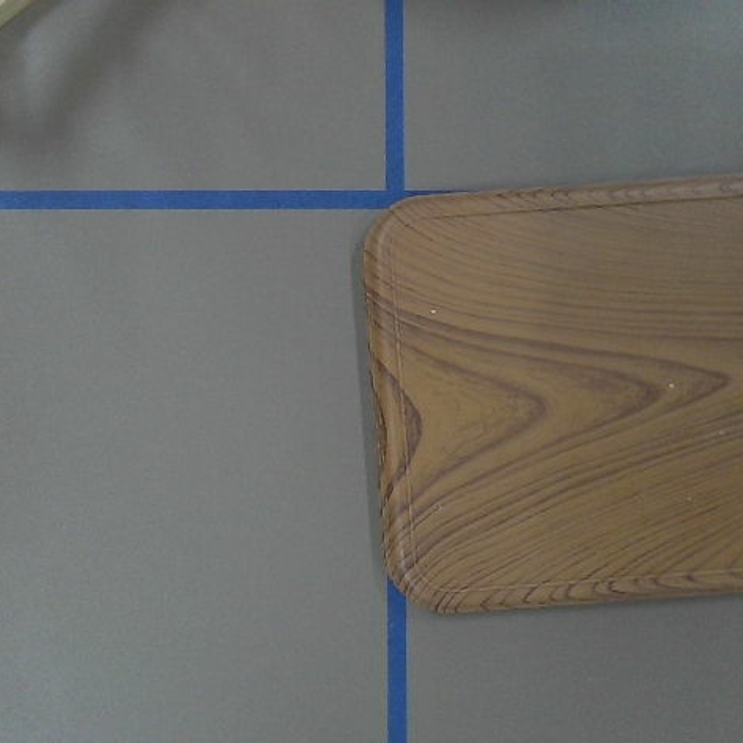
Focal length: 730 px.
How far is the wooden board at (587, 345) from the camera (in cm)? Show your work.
Actual size: about 21.1 cm
Edge pixels: (577, 189), (604, 599)
Size in pixels = sqrt((604 - 577)^2 + (599 - 189)^2) = 411 px
Distance from the camera = focal length * actual size / size in pixels = 730 * 21.1 / 411 = 37.5 cm
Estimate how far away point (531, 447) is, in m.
0.374
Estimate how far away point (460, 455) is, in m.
0.374
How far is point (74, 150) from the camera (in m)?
0.393
